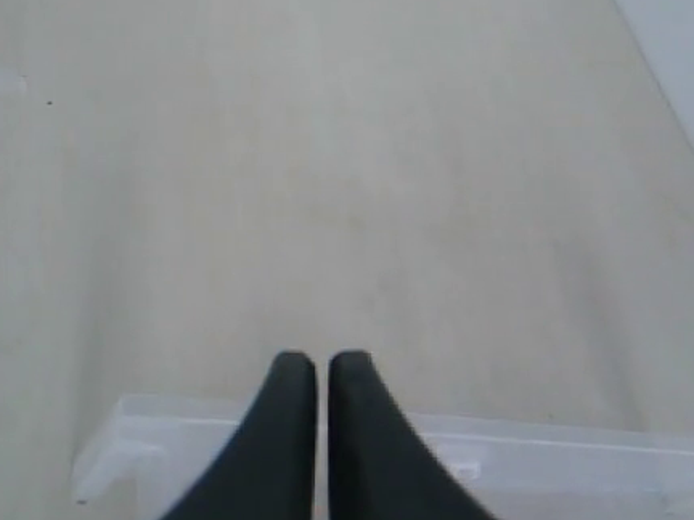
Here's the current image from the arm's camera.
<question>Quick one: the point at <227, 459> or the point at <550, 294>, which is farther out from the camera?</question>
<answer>point at <550, 294></answer>
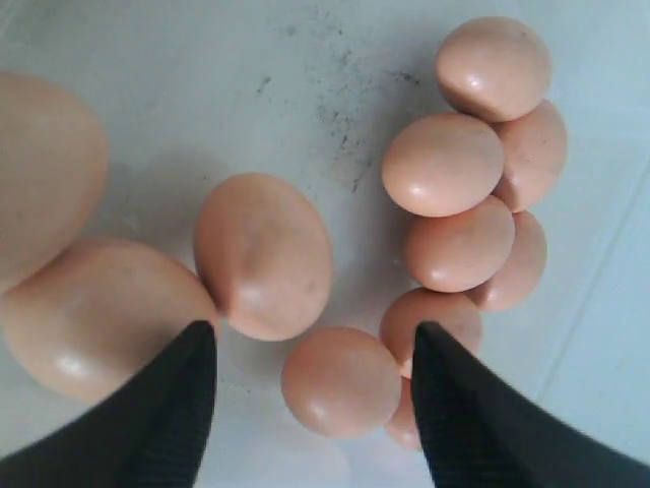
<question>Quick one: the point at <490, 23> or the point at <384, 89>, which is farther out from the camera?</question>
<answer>point at <384, 89></answer>
